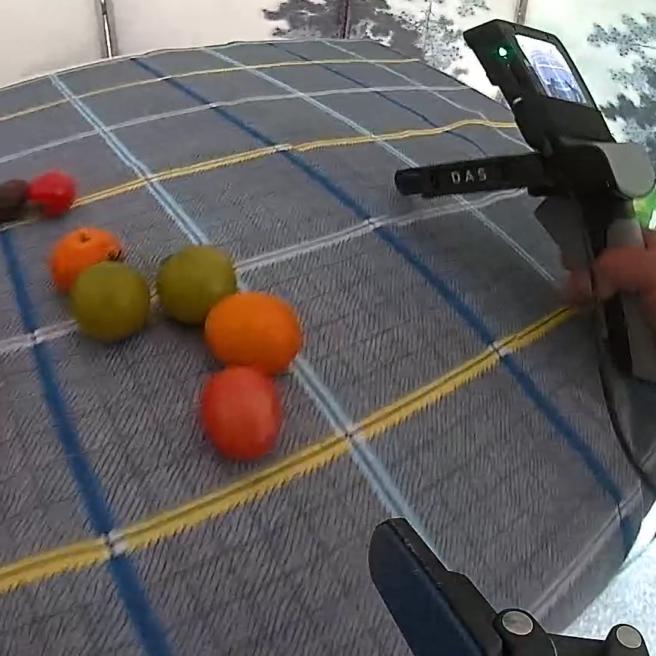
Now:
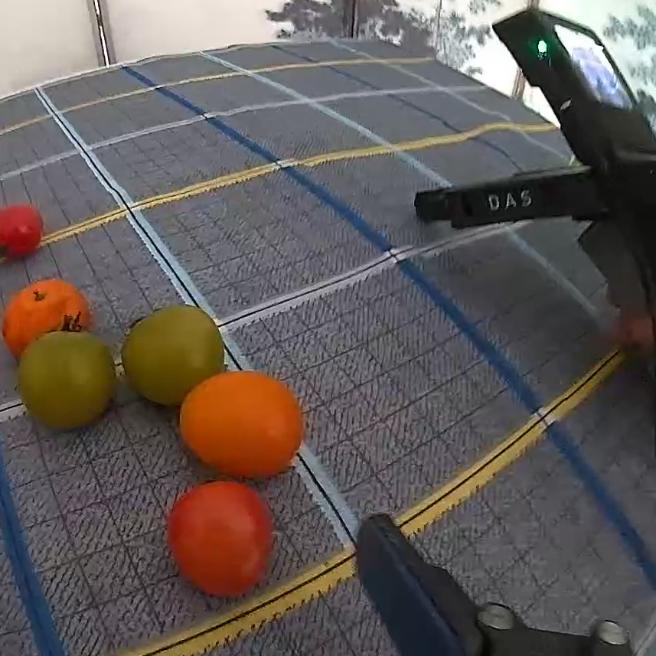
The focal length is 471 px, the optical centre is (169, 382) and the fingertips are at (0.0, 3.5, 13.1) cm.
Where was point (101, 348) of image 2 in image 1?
[139, 278]
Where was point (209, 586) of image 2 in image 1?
[232, 453]
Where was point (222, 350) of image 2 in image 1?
[235, 282]
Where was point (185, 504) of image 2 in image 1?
[212, 386]
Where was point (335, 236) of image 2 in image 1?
[324, 206]
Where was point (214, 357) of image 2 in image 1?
[231, 284]
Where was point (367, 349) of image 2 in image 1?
[350, 290]
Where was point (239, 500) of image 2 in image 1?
[256, 384]
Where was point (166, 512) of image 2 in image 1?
[193, 401]
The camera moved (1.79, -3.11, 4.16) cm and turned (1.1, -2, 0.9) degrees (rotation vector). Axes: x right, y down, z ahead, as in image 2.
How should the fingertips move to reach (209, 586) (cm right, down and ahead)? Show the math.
Match in image 1: (232, 453)
Lens distortion: too large to triangulate
Depth: about 12.3 cm
Right of the camera: about 1.1 cm
Down from the camera: about 5.7 cm
Offset = (right, down, depth) - fingertips = (1.1, 5.7, 12.3) - (0.0, 3.5, 13.1) = (1.1, 2.2, -0.8) cm
Between the fingers? no
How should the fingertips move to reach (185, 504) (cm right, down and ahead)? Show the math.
Match in image 1: (212, 386)
Lens distortion: small
With the camera's turn undone = (212, 386) rotated by (-1.1, 2, -0.9) degrees = (229, 394)
Parallax in y = 394 - 504 = -110 px
Pixels from centre = 394 - 382 = 12 px
Depth = (focal length * move down - pixels from centre * move ahead) / parallax = (471 * (-3.11) - 12 * 4.16) / (-110) = (-1464.81 - 49.92) / (-110) = -1514.73 / (-110) = 13.8 cm
Right of the camera: about 0.5 cm
Down from the camera: about 3.7 cm
Offset = (right, down, depth) - fingertips = (0.5, 3.7, 13.8) - (0.0, 3.5, 13.1) = (0.5, 0.2, 0.7) cm
Between the fingers? maybe
